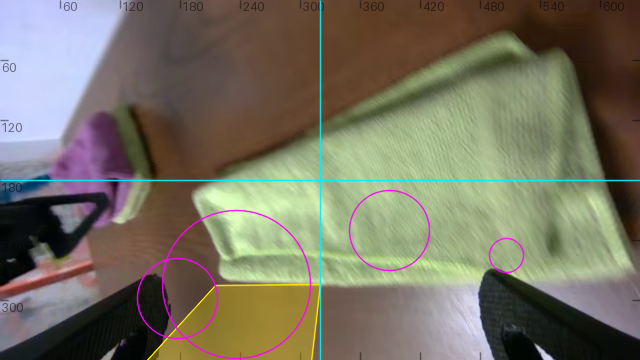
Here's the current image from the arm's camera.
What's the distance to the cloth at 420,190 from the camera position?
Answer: 167mm
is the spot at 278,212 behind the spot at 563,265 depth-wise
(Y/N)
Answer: Y
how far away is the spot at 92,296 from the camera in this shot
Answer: 1066mm
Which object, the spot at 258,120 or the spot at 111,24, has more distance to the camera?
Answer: The spot at 111,24
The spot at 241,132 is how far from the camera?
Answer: 296mm
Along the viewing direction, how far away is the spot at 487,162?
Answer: 139mm
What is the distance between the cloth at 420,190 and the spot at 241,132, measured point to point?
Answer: 184mm
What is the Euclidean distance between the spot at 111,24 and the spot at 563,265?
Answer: 582mm
